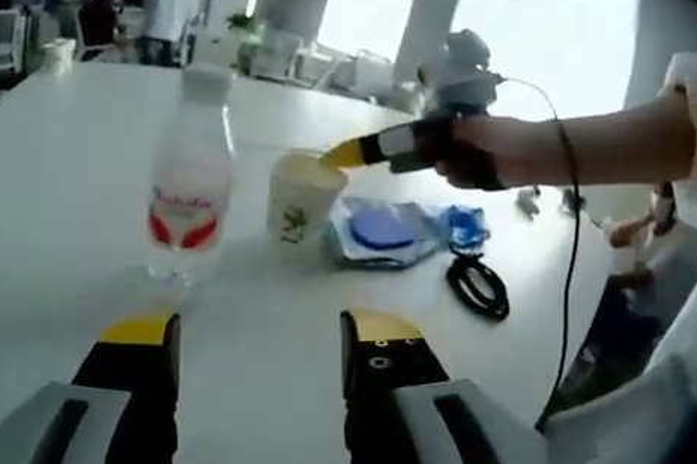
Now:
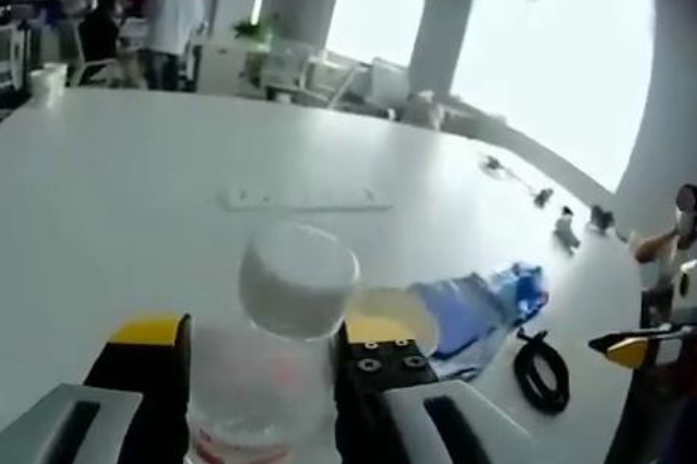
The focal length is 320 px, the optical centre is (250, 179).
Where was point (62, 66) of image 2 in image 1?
[70, 41]
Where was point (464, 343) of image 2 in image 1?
[393, 243]
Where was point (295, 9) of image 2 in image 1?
[288, 3]
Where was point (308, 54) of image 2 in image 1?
[298, 46]
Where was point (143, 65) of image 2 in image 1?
[140, 50]
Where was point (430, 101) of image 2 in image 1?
[411, 91]
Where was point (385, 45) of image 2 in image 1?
[373, 39]
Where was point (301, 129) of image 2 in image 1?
[276, 100]
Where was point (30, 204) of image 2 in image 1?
[51, 133]
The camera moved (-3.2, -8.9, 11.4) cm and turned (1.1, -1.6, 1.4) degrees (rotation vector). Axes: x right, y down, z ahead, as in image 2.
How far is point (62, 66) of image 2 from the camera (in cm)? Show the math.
Same point in image 1: (70, 41)
Lens distortion: too large to triangulate
Depth by eye: about 69.6 cm
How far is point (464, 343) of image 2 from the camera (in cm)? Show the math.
Same point in image 1: (393, 243)
Lens distortion: too large to triangulate
Depth by eye: about 24.5 cm
